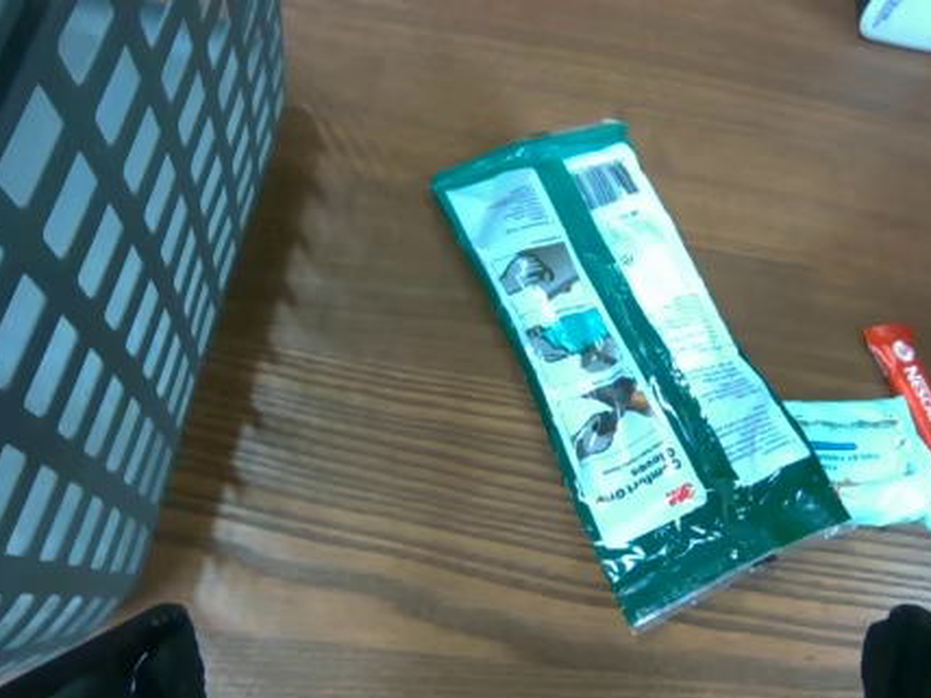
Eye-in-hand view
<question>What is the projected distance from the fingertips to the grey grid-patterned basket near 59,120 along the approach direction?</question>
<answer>120 millimeters</answer>
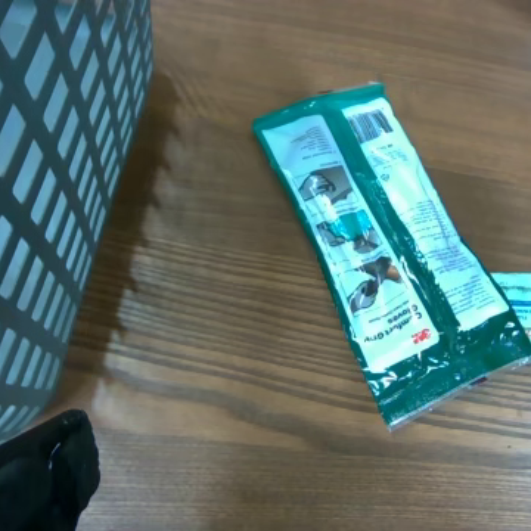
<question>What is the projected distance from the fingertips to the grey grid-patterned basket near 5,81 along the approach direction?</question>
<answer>124 millimeters</answer>
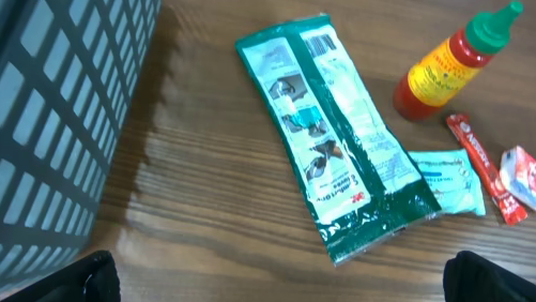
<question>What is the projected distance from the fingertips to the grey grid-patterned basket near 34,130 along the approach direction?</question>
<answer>103 millimeters</answer>
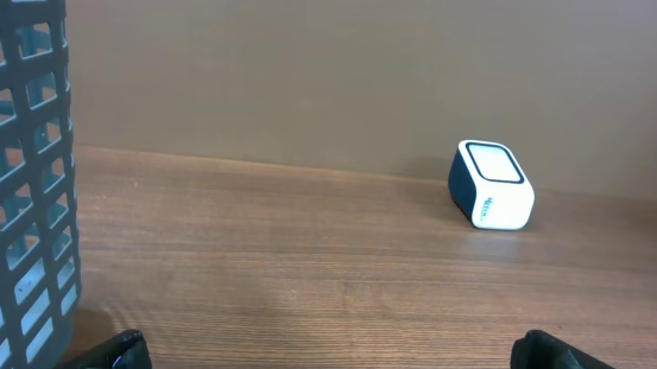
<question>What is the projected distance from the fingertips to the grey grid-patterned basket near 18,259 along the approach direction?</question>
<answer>100 millimeters</answer>
